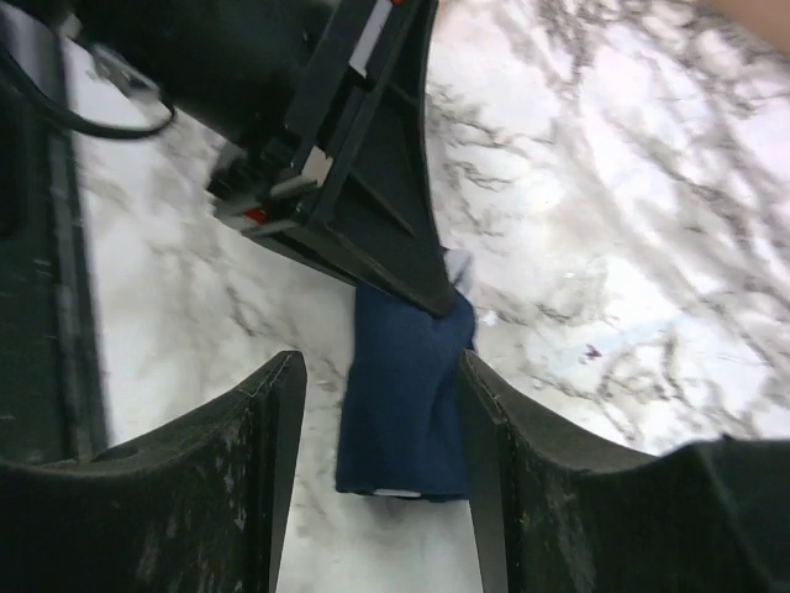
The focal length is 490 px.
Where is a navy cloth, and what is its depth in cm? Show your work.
Position in the image: (399, 444)
Edges: (400, 489), (415, 308)
Apparent size = √((415 − 400)² + (489 − 308)²) = 182 px
True size ≈ 6.6 cm
Distance = focal length × true size ÷ apparent size = 490 × 6.6 ÷ 182 = 17.8 cm
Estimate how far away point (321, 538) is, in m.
0.188
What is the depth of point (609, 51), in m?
0.284
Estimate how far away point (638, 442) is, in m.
0.193
